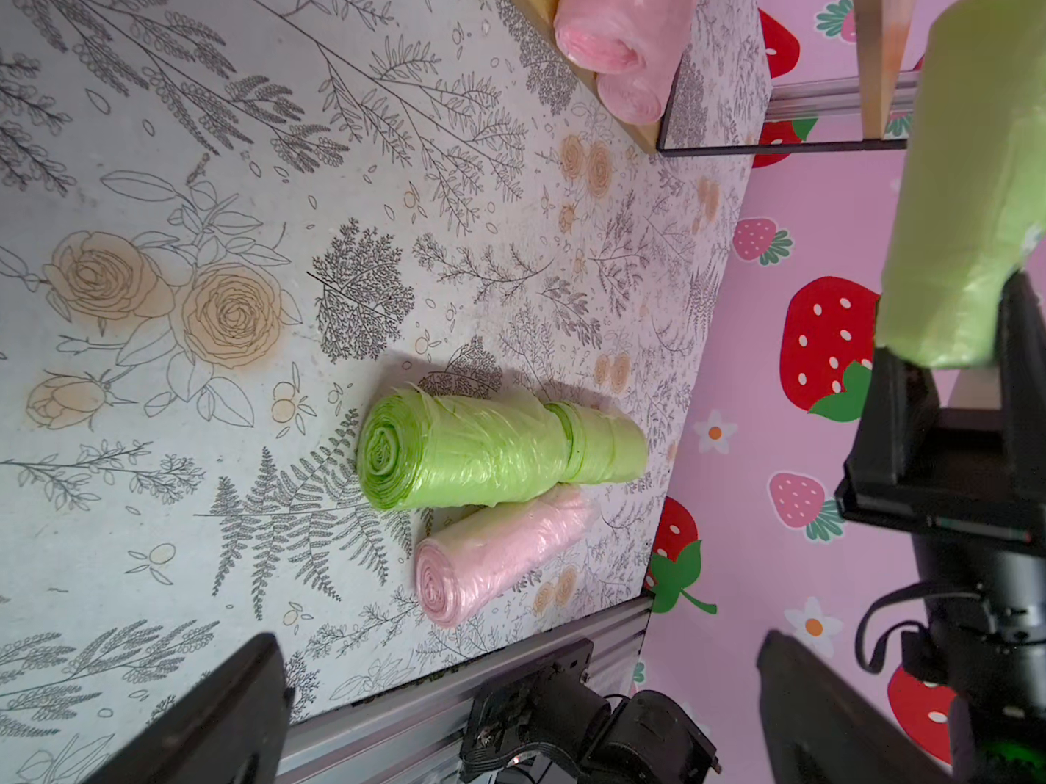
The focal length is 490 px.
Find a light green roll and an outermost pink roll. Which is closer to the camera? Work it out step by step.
Light green roll: pixel (443, 451), depth ~ 24.0 cm
Outermost pink roll: pixel (507, 540), depth ~ 31.4 cm
Compare the depths: 24.0 < 31.4
Closer to the camera: light green roll
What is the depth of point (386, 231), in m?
0.244
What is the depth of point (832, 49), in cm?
63.8
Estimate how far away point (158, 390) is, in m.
0.181
